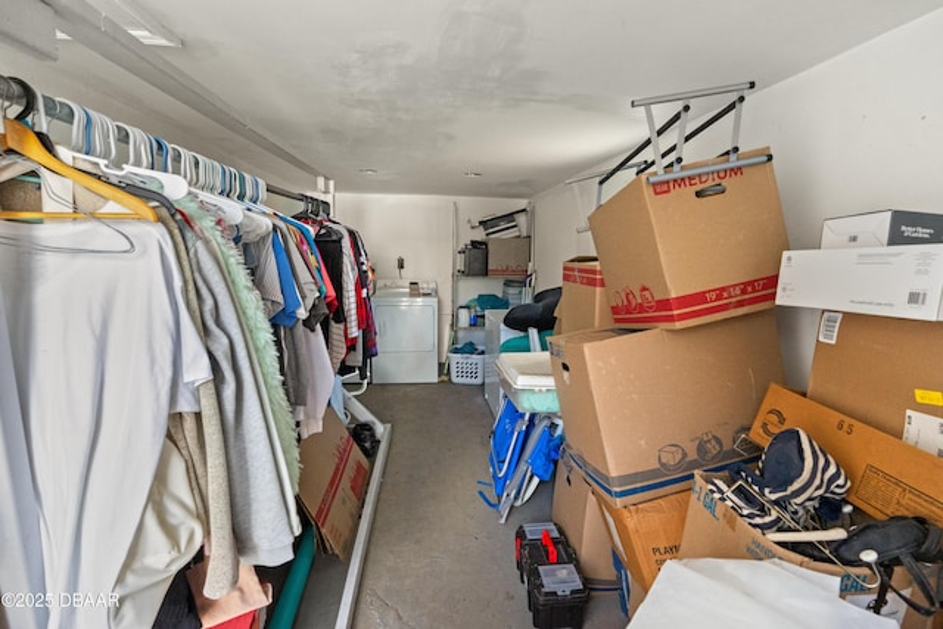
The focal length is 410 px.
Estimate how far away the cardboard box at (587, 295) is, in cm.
187.8
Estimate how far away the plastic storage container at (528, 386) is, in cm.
174.8
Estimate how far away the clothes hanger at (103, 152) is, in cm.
87.3
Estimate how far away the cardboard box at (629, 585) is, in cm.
147.8
